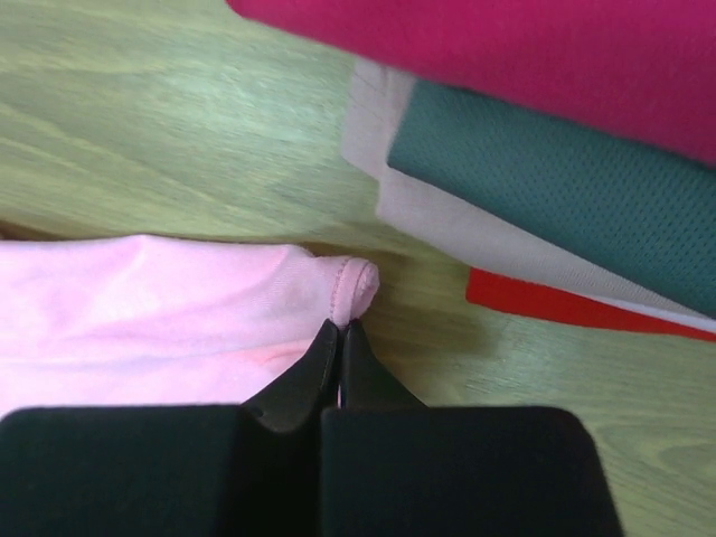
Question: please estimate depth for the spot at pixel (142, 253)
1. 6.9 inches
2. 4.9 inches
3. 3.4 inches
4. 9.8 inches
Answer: 1.

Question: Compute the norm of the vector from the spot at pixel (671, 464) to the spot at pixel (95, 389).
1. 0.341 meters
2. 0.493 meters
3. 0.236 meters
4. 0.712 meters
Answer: 3.

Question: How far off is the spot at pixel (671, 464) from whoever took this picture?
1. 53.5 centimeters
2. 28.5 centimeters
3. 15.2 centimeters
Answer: 3.

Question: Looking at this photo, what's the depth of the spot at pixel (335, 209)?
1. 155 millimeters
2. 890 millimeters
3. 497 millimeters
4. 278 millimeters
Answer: 1.

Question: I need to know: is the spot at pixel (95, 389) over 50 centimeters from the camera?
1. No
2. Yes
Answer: 1.

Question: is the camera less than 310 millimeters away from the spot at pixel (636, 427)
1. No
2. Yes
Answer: 2.

